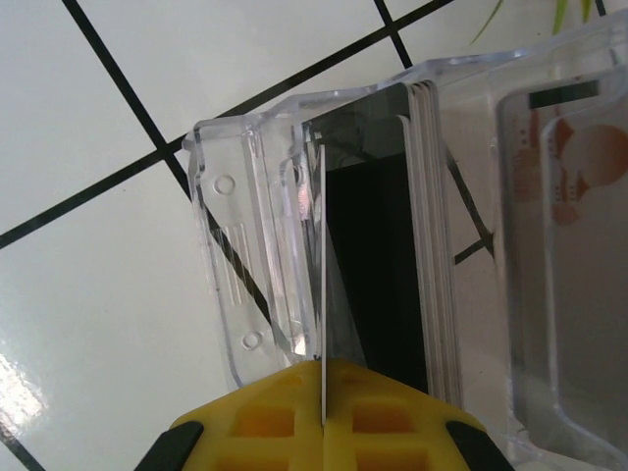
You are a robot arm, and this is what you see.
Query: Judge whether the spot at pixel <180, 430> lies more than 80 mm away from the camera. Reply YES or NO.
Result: NO
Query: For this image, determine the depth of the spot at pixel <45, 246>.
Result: 132 mm
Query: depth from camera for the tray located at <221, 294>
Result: 148 mm
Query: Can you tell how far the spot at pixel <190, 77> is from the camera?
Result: 137 mm
